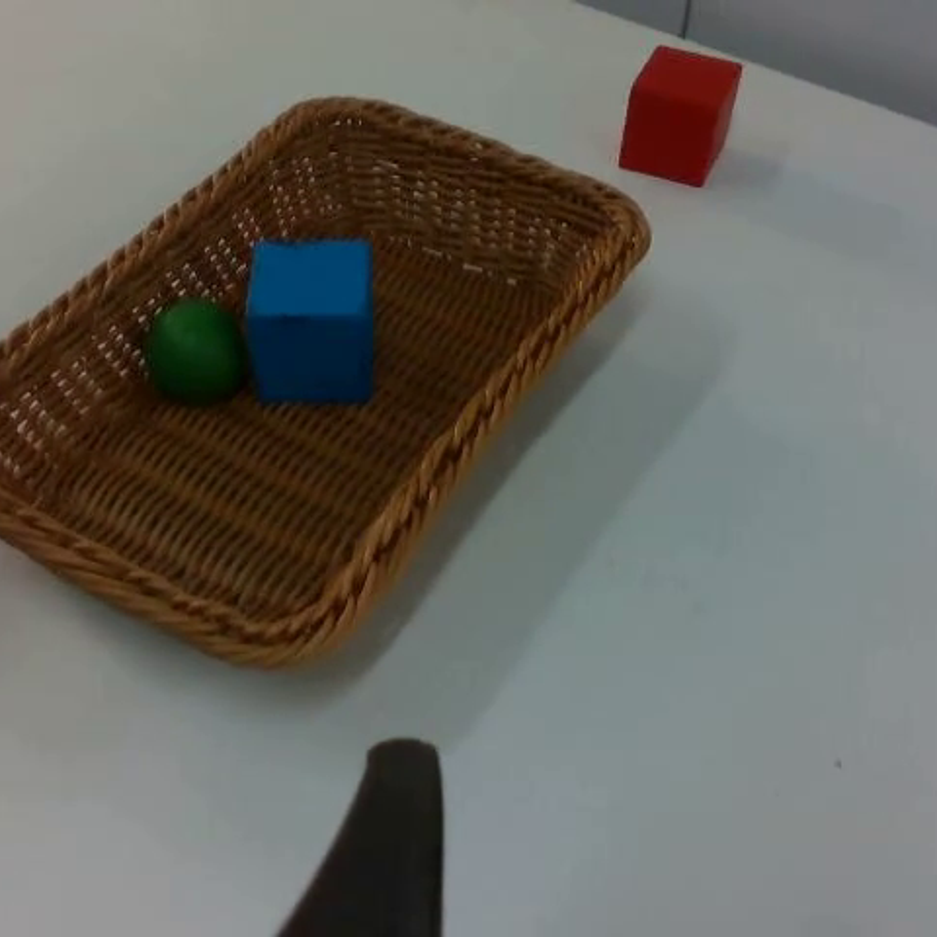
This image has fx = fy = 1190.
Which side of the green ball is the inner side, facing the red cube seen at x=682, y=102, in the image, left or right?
Right.
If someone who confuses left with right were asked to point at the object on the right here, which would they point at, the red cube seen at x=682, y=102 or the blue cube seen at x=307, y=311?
The blue cube.
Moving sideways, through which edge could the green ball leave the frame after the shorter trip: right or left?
Left.
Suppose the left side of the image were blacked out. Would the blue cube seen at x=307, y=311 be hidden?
Yes.
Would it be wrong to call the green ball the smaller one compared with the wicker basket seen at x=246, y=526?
No.
